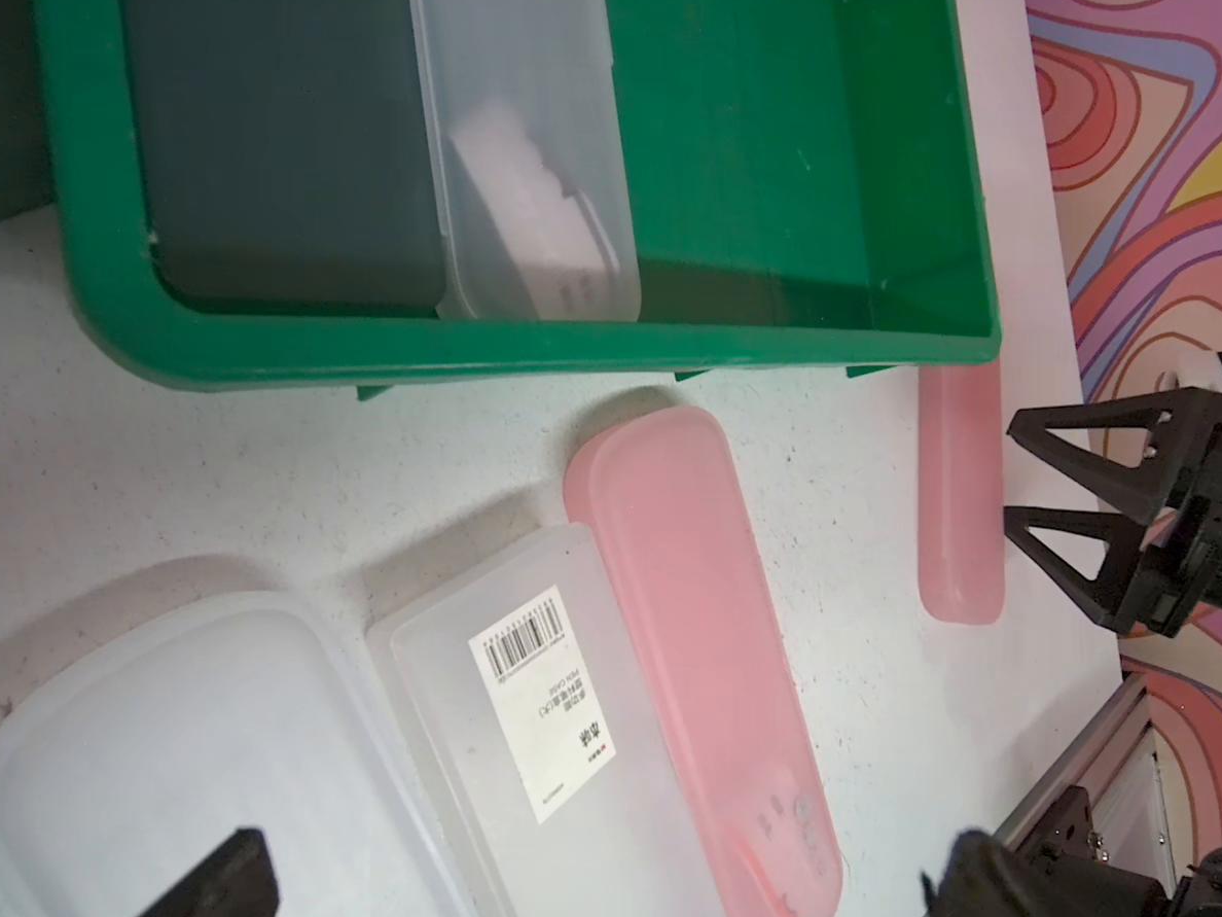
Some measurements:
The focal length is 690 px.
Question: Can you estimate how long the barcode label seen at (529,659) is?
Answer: 2 in.

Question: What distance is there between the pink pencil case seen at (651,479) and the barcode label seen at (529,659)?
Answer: 3 in.

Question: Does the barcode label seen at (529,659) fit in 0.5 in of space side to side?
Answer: Nope.

